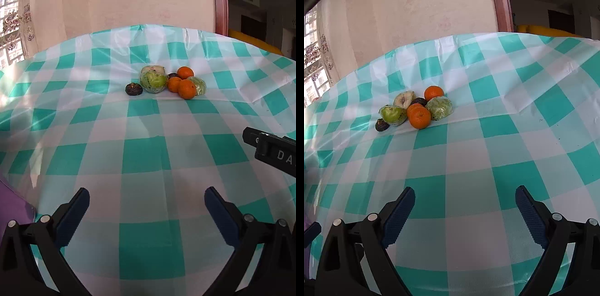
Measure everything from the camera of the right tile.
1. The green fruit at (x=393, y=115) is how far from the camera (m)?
0.266
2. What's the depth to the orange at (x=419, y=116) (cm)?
24.3
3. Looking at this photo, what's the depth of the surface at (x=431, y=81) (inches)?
13.0
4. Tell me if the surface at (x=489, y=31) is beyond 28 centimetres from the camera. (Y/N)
Y
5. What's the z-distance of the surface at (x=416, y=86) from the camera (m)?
0.340
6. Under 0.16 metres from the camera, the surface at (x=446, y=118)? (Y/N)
N
